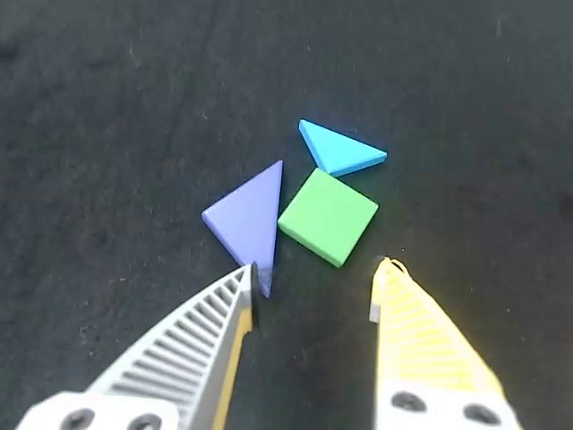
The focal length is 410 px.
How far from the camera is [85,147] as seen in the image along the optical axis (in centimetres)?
20.0

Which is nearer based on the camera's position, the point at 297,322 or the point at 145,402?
the point at 145,402

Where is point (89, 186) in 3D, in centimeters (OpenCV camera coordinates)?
(-8.8, -1.1, 19.2)

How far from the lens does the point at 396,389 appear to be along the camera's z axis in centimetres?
7.6

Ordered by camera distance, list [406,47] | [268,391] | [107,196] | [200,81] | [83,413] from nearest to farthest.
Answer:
[83,413] → [268,391] → [107,196] → [200,81] → [406,47]

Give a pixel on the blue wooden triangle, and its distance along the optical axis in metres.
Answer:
(340, 150), 0.201 metres

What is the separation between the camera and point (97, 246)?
0.181 metres

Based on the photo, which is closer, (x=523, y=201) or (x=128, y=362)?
(x=128, y=362)

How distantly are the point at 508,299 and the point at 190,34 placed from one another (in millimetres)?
215

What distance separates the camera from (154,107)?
213mm

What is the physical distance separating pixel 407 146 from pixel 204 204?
0.110 metres

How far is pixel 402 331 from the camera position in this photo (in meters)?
0.101

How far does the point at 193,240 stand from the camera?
18.6cm

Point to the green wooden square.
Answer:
(327, 216)

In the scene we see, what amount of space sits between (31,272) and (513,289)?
0.699 feet

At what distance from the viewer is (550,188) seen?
8.31 inches

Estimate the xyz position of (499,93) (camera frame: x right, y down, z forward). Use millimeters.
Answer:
(127, -67, 234)

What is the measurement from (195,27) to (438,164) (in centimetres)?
15.7

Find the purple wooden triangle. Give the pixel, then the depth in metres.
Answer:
(249, 221), 0.181 metres

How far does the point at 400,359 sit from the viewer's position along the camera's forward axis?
0.091 meters
